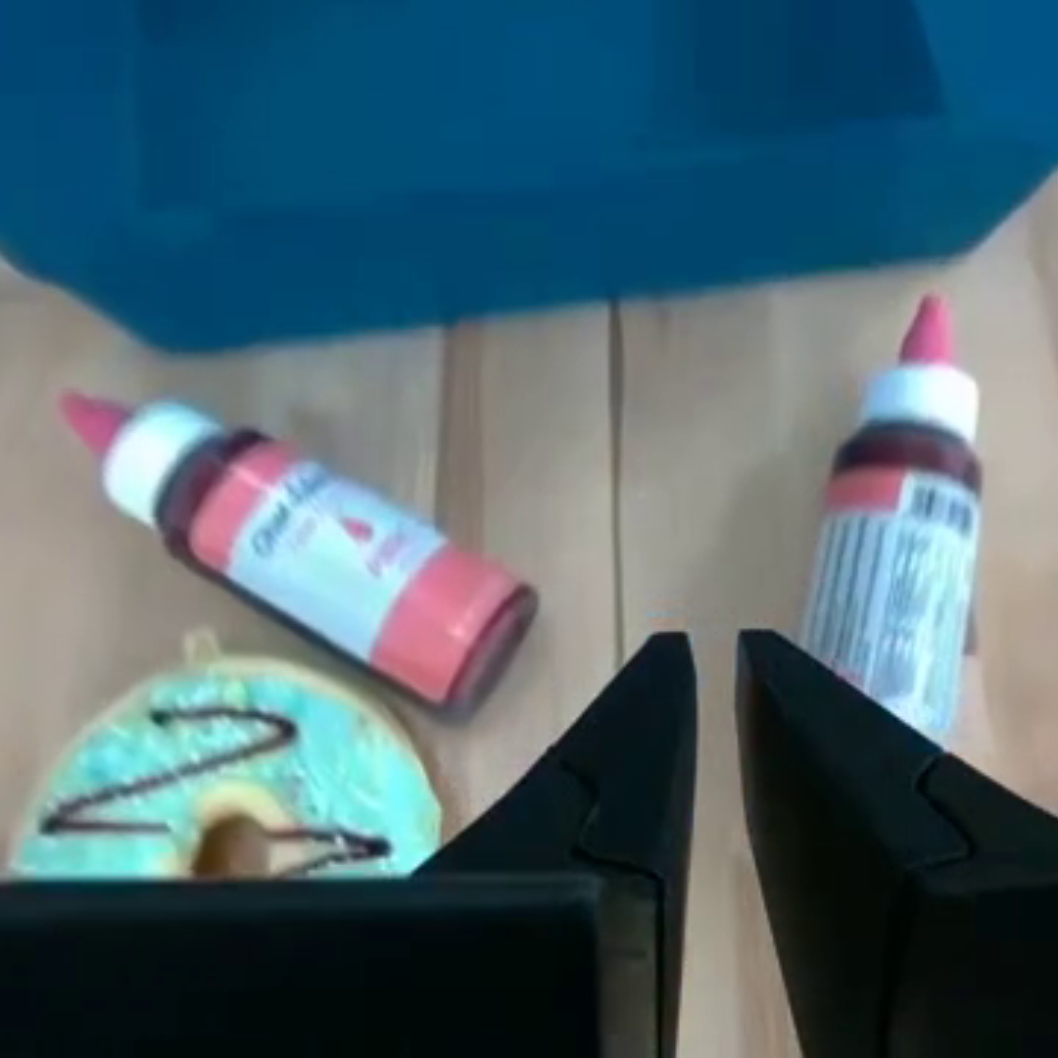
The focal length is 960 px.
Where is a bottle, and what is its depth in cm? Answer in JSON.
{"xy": [289, 533], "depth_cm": 19.5}
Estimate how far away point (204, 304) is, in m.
0.218
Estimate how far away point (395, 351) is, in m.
0.246
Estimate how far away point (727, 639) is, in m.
0.227
